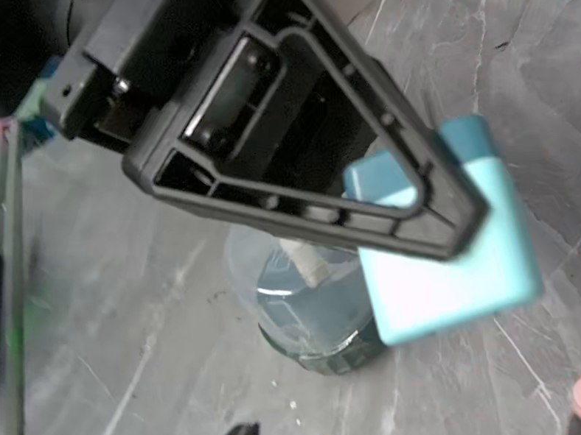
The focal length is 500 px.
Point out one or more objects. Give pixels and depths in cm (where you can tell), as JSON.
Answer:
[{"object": "cordless meat grinder", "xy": [308, 316]}, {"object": "teal block", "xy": [441, 290], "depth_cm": 10.8}]

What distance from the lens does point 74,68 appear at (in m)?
0.132

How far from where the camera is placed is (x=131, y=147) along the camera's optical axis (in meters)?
0.136

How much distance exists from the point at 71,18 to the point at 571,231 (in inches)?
12.95

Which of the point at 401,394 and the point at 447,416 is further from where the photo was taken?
the point at 401,394

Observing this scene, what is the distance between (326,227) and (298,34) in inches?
1.74

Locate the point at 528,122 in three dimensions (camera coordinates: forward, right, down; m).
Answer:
(0.408, 0.214, -0.079)

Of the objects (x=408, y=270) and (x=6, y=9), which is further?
(x=6, y=9)

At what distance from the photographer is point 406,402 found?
0.322 metres

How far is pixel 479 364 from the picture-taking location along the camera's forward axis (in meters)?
0.315

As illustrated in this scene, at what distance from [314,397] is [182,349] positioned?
0.119 metres

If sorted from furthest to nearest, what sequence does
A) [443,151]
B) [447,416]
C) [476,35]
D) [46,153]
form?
[46,153] > [476,35] > [447,416] > [443,151]

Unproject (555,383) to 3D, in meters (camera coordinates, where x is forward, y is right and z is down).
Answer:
(0.290, 0.165, 0.097)

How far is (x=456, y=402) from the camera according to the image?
30.9 cm

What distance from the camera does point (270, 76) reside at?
0.417 feet

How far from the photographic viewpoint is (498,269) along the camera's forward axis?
0.335 ft

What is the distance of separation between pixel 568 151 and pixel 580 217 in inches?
2.51

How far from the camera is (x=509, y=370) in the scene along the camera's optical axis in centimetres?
30.5
